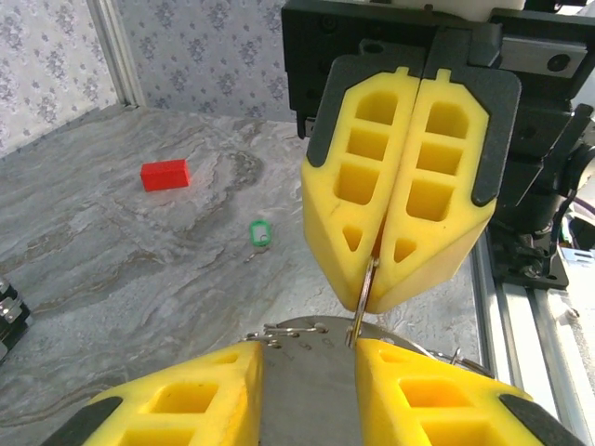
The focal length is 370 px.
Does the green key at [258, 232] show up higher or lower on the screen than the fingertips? Higher
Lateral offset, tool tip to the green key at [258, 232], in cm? 6 left
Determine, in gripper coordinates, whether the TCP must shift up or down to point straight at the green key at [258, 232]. down
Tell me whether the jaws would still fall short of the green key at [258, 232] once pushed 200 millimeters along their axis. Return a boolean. True
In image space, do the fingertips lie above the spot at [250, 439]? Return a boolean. True
